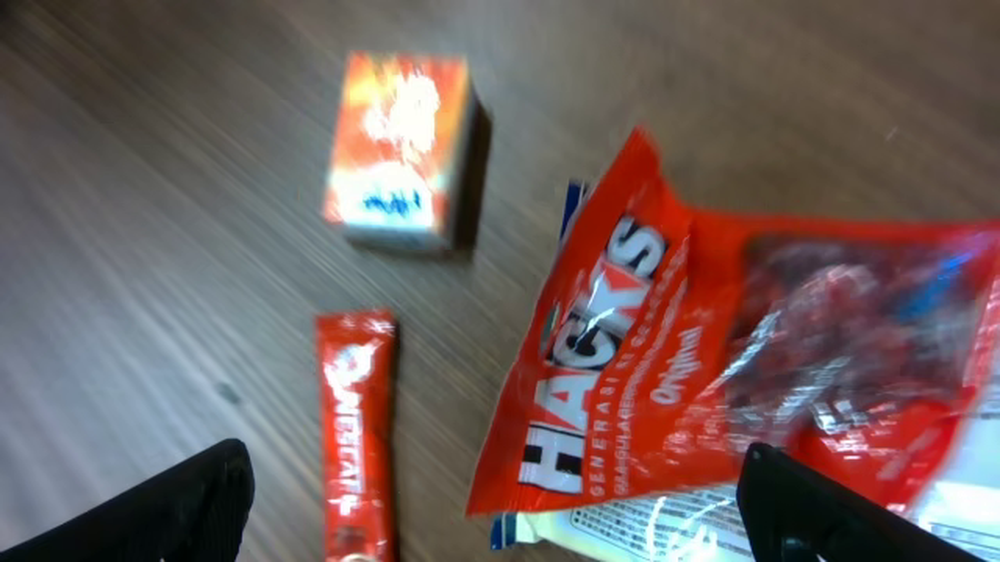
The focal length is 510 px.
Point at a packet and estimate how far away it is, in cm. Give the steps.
Position in the image: (355, 334)
Opposite edges: (324, 435), (388, 435)
Apparent size = 388 - 324 = 64 px
Actual size ~ 2.6 cm
Depth = focal length * actual size / apparent size = 510 * 2.6 / 64 = 20.7 cm
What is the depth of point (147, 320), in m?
0.236
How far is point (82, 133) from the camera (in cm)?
25.4
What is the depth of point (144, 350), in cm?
23.4
